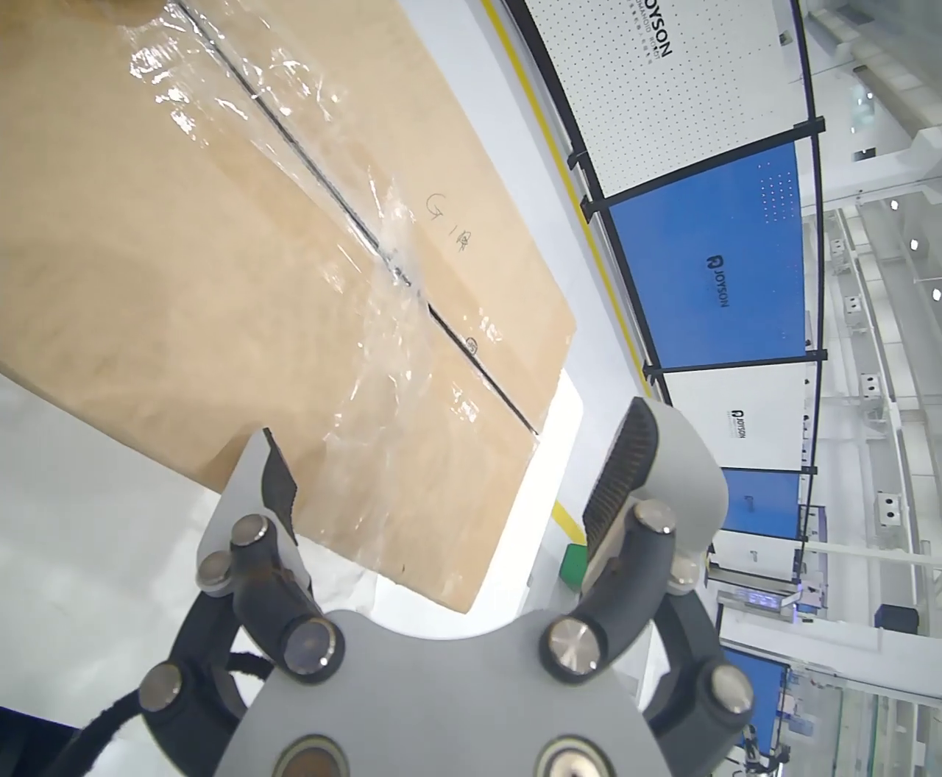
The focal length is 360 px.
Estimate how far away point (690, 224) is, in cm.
203.1
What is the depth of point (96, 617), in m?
0.193
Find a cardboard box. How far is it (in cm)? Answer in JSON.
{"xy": [188, 292], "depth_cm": 11.0}
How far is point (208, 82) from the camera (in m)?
0.116
